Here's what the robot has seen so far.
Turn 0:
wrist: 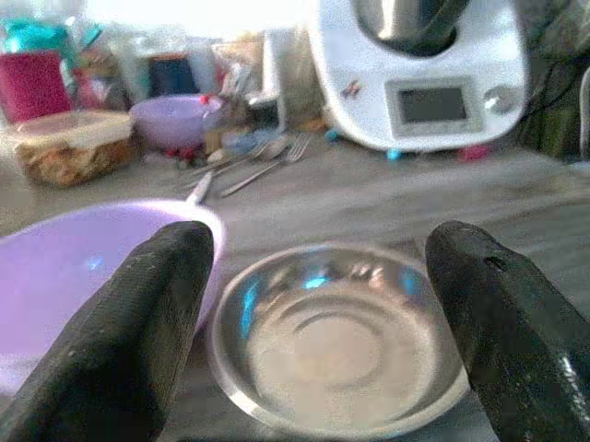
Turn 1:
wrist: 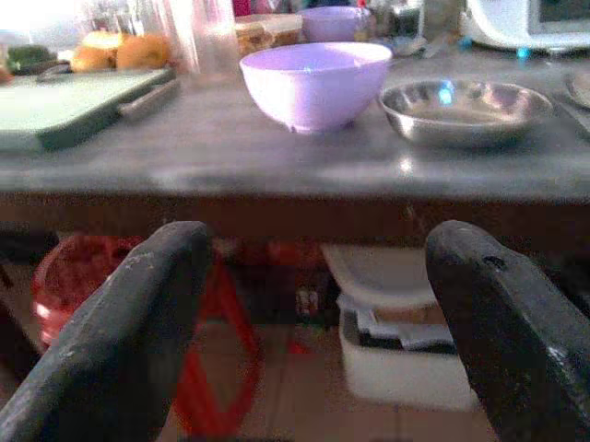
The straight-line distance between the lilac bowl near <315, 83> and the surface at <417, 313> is 0.570 metres.
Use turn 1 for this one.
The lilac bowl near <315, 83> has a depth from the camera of 0.296 metres.
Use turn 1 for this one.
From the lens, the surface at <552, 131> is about 0.318 metres away.
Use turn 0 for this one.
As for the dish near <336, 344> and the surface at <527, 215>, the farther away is the surface at <527, 215>.
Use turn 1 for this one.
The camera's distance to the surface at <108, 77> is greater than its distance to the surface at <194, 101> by 0.077 metres.
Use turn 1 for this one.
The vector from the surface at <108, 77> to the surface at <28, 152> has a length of 0.243 metres.
